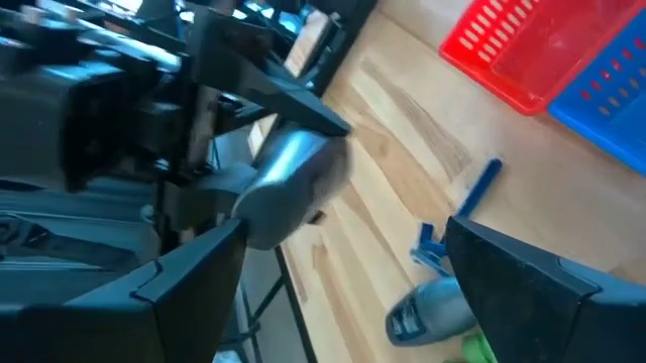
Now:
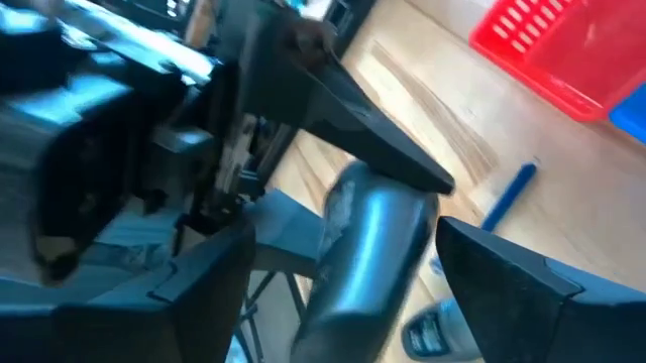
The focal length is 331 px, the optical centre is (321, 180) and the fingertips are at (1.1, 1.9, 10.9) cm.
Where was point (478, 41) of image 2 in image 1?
[447, 52]
